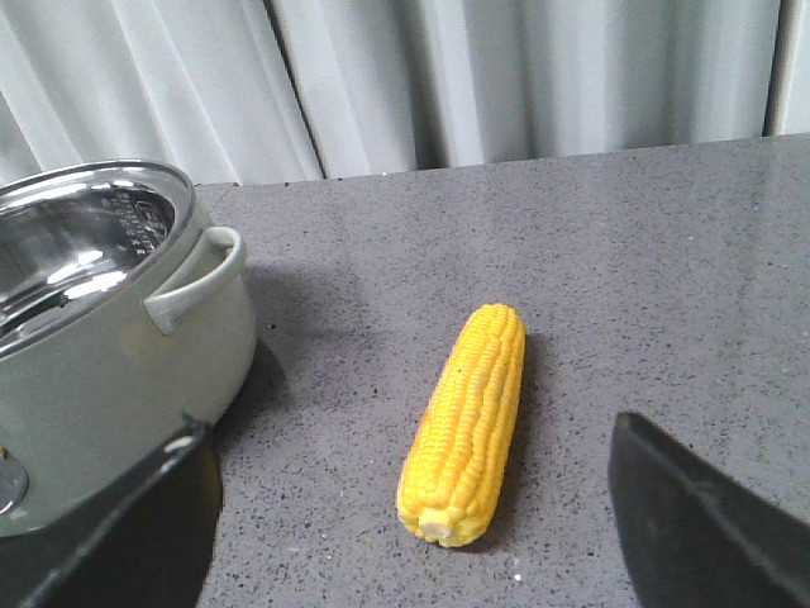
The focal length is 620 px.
**Question:** TCP to the corn located at (451, 480), side/vertical/depth components? Answer in a sentence.
**Answer:** Shift 21 mm to the right, 115 mm down and 143 mm forward.

